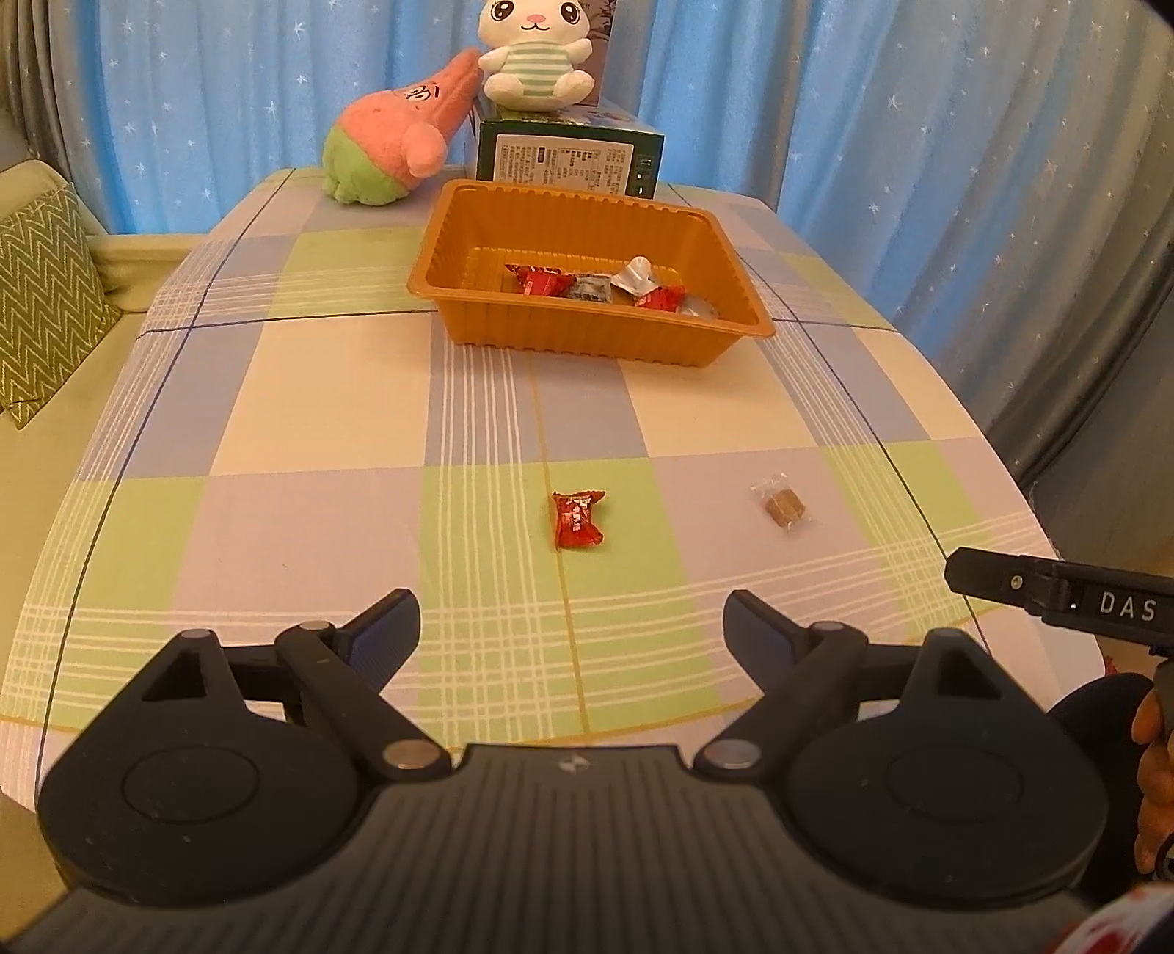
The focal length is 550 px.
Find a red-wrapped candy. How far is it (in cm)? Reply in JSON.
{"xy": [577, 531], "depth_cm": 30.3}
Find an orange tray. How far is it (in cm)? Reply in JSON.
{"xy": [486, 227], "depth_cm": 50.0}
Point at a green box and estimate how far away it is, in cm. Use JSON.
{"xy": [577, 147], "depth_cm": 51.6}
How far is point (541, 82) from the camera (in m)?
0.476
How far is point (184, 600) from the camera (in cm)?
23.9
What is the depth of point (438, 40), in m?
0.695
